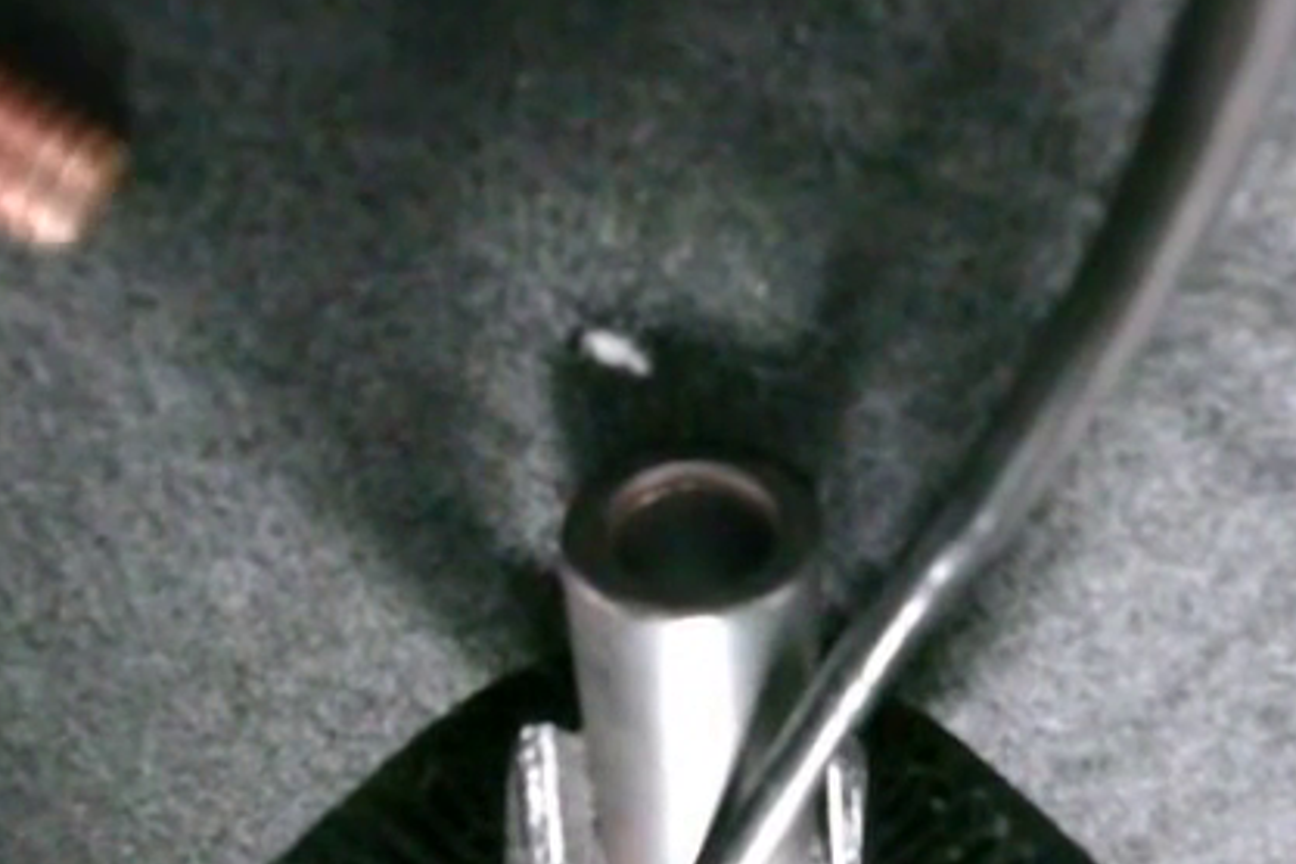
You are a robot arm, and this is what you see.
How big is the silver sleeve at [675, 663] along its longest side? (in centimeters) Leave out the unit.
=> 3.3
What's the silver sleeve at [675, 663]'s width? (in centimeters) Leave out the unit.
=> 1.8
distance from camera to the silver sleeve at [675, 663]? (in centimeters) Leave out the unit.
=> 10.4
